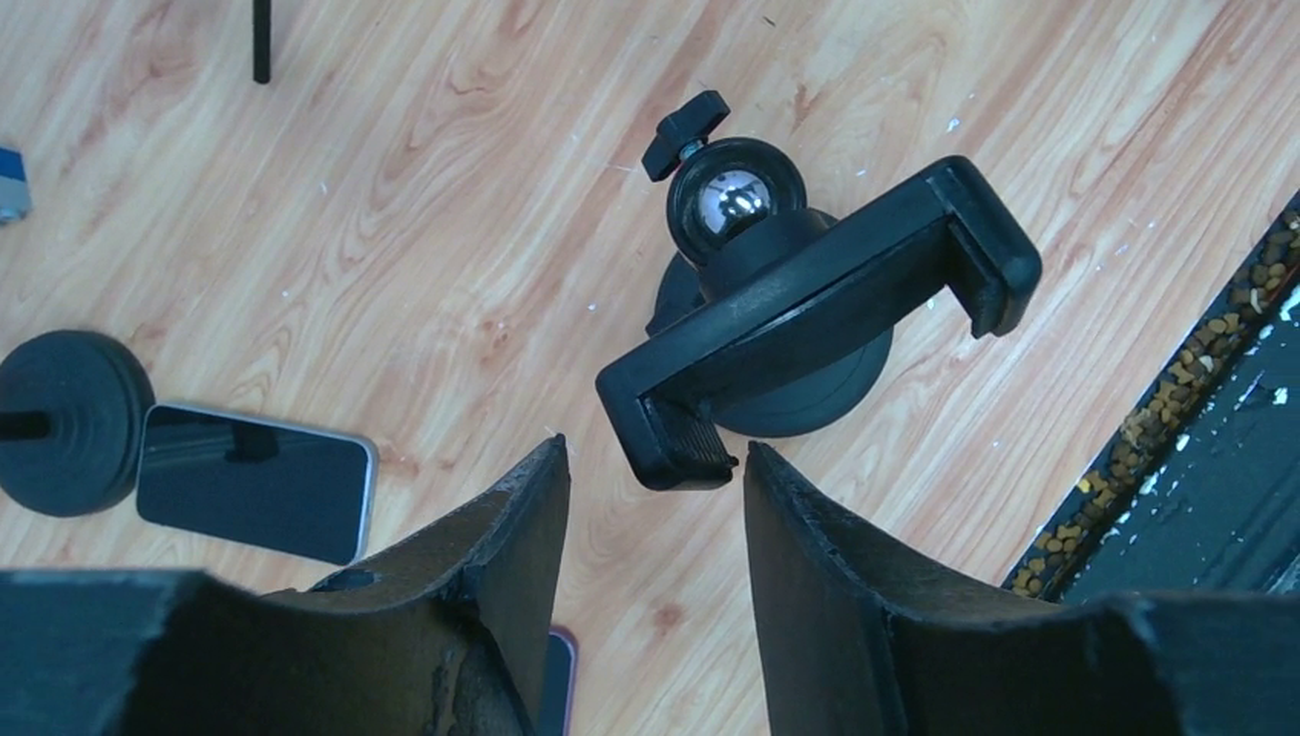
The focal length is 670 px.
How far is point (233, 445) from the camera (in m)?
0.373
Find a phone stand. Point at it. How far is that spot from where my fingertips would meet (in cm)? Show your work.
Where the fingertips would meet: at (655, 452), depth ≈ 14.9 cm
Phone stand: at (74, 382), depth ≈ 38.5 cm
Ahead = object depth − fingertip depth = 38.5 − 14.9 = 23.6 cm
Right of the fingertips ≈ -34.4 cm
Down from the fingertips ≈ -1.3 cm
Distance = √(ahead² + right² + down²) = √(23.6² + (-34.4)² + (-1.3)²) = 41.7 cm
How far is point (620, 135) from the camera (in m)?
0.341
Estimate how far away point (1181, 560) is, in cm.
29.0
